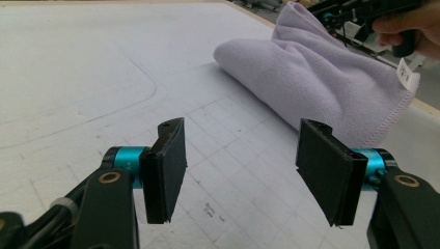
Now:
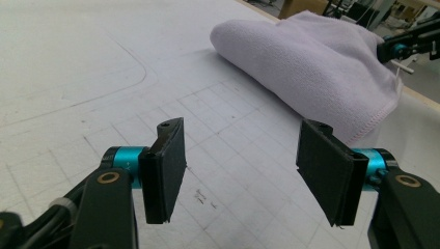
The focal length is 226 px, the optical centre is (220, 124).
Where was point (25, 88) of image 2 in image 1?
[44, 105]
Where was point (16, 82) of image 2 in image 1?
[36, 99]
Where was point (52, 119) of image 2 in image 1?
[69, 135]
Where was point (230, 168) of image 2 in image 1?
[238, 182]
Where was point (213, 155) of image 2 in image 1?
[221, 168]
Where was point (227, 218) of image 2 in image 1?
[235, 231]
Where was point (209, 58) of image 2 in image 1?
[215, 72]
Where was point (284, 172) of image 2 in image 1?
[290, 185]
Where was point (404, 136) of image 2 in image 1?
[407, 147]
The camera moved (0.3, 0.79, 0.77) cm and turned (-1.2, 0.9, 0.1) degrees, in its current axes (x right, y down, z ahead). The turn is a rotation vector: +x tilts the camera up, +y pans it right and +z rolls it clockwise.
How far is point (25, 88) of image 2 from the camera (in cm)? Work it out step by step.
In image 1: (44, 105)
Lens distortion: small
Corrected for the turn = (44, 105) rotated by (1.2, -0.9, -0.1) degrees = (38, 100)
Parallax in x = 38 − 25 = 13 px
Pixels from centre = 38 − 220 = -182 px
Depth = (focal length × move right − pixels from centre × move ahead) ÷ parallax = (226 × 0.3 − (-182) × 0.77) ÷ 13 = (67.8 − (-140.14)) ÷ 13 = 207.94 ÷ 13 = 16.0 cm
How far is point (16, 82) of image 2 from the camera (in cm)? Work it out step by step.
In image 1: (36, 99)
Lens distortion: small
Corrected for the turn = (36, 99) rotated by (1.2, -0.9, -0.1) degrees = (29, 94)
Parallax in x = 29 − 16 = 13 px
Pixels from centre = 29 − 220 = -191 px
Depth = (focal length × move right − pixels from centre × move ahead) ÷ parallax = (226 × 0.3 − (-191) × 0.77) ÷ 13 = (67.8 − (-147.07)) ÷ 13 = 214.87 ÷ 13 = 16.5 cm
